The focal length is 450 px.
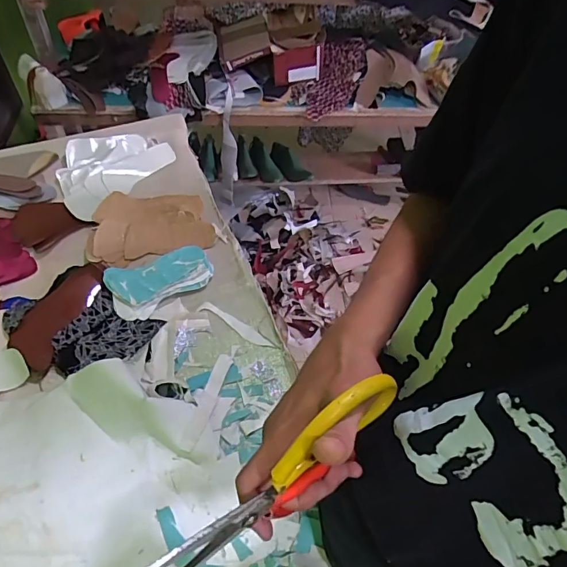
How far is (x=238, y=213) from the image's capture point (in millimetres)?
1889

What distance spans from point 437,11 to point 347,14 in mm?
366

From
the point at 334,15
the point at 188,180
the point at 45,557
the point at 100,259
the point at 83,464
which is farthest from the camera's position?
the point at 334,15

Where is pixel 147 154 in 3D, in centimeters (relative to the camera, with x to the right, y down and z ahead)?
(-28.5, -26.7, 93.3)

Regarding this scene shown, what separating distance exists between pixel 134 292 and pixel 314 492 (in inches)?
20.14

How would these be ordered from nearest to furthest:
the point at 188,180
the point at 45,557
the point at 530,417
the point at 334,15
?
the point at 530,417 < the point at 45,557 < the point at 188,180 < the point at 334,15

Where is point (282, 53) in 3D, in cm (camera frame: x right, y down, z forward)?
(-0.6, -62.4, 124.2)

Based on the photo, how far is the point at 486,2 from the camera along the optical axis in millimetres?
1183

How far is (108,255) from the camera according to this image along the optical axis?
0.797 m

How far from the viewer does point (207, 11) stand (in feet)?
4.378

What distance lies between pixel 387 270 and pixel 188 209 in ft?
1.821

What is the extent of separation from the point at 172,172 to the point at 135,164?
0.076 metres

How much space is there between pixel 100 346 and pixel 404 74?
120.2cm

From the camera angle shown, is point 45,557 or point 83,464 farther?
point 83,464

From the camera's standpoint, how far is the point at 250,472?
30.6 cm

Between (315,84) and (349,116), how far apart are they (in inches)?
5.25

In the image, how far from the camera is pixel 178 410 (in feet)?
2.083

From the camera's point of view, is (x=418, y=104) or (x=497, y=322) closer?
(x=497, y=322)

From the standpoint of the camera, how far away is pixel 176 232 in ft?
2.744

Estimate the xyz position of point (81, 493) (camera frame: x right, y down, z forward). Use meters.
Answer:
(-0.266, 0.276, 0.567)

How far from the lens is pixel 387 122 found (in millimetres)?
1389

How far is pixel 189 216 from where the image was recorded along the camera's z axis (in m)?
0.845
